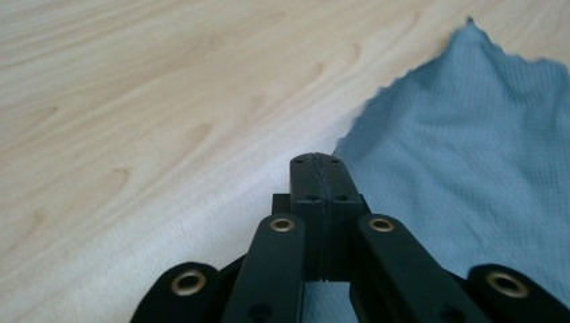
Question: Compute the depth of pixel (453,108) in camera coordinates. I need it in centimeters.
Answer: 18.1 centimeters

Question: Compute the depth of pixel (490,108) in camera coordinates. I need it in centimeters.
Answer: 18.2 centimeters

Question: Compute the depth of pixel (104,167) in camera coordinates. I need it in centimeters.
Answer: 15.4 centimeters

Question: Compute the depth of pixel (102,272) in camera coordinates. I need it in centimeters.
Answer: 13.0 centimeters

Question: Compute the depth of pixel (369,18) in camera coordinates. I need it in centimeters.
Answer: 22.0 centimeters

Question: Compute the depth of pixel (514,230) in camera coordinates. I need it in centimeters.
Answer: 14.3 centimeters

